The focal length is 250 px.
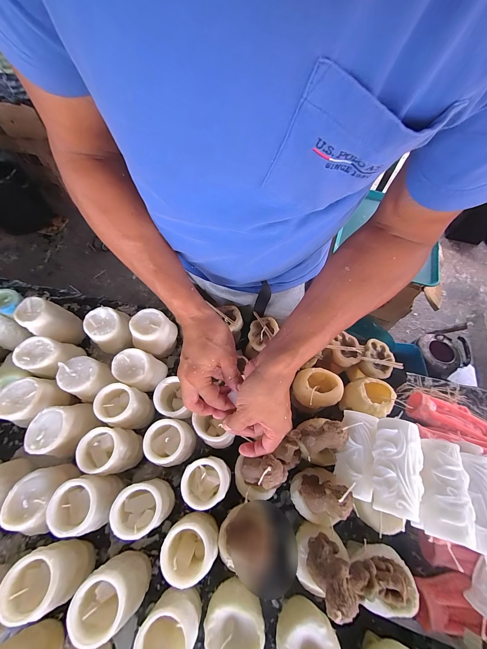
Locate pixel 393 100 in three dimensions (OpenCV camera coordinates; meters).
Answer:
(0.088, -0.131, 0.146)

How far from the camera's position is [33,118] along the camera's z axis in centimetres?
136.4

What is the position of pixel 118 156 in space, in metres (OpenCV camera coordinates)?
(-0.148, -0.198, 0.294)

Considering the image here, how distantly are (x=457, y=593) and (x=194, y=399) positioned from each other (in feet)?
1.482

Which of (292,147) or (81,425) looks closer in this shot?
(292,147)

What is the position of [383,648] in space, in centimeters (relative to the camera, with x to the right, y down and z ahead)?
(17.5, 40.5, 31.1)

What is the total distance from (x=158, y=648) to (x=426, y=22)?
557mm

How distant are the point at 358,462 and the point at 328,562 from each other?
0.120 m

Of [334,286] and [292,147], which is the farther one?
[334,286]

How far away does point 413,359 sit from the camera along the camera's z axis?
104.6 centimetres

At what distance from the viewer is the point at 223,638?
300mm

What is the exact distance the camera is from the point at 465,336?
45.39 inches

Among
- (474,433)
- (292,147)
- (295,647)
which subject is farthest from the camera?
(474,433)

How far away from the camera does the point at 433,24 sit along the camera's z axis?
119 millimetres

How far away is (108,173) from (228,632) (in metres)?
0.566

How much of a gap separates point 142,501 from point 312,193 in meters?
0.430

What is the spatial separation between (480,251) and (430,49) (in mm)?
1990

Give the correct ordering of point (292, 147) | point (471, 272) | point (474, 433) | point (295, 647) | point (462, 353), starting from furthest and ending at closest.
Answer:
1. point (471, 272)
2. point (462, 353)
3. point (474, 433)
4. point (295, 647)
5. point (292, 147)

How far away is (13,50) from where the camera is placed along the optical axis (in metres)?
0.198

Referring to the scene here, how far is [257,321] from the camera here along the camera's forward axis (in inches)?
19.13

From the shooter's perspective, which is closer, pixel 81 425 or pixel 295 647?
pixel 295 647

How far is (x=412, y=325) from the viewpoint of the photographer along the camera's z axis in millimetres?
1318

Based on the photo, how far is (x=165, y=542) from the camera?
0.308 meters
